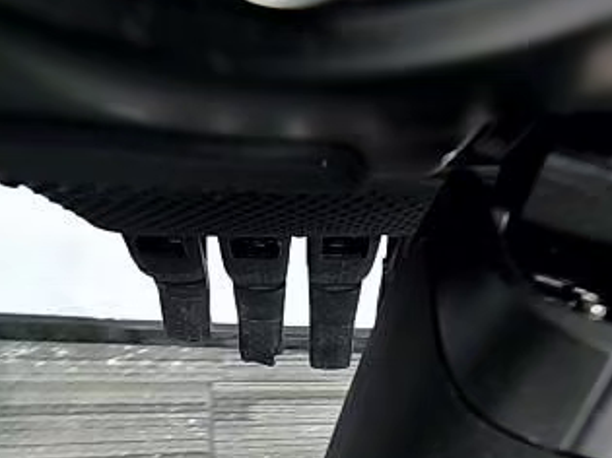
Say which is more distant from the camera: point (26, 420) or point (527, 130).
point (26, 420)
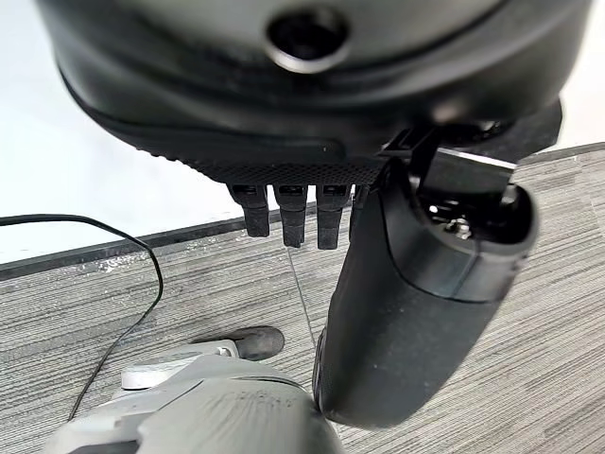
Say which is more distant from the camera: point (362, 153) or point (575, 200).
point (575, 200)
